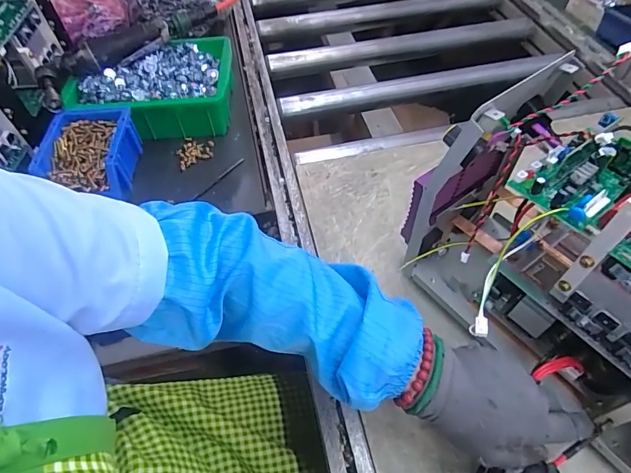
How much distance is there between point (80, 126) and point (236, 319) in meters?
0.422

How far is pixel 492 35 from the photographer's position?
33.42 inches

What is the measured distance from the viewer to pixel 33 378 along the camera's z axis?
21.7 centimetres

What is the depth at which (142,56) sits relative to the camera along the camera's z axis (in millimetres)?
621

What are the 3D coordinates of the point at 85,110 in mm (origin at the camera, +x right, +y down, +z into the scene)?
(-328, -180, 568)

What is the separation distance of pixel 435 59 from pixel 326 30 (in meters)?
0.260

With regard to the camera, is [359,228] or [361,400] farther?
[359,228]

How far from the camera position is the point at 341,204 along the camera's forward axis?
55.7 centimetres

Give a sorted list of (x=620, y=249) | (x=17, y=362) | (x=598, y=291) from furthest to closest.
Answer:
(x=598, y=291) > (x=620, y=249) > (x=17, y=362)

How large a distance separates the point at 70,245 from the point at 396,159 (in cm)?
47.2

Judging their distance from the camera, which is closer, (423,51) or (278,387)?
(278,387)

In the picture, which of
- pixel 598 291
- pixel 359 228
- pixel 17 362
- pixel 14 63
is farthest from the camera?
pixel 14 63

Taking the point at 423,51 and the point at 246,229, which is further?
the point at 423,51

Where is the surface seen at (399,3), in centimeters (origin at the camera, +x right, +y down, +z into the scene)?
(19.5, -54.2, 92.4)

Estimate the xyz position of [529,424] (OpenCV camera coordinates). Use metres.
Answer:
(0.165, 0.145, 0.306)

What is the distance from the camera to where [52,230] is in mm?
225

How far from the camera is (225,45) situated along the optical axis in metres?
0.648

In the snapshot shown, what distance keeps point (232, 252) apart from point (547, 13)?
0.915 meters

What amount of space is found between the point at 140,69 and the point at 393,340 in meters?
0.561

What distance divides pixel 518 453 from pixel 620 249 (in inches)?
6.96

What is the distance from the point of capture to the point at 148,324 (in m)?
0.293

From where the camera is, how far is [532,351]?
0.399 meters

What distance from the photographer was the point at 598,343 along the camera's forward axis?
328 millimetres
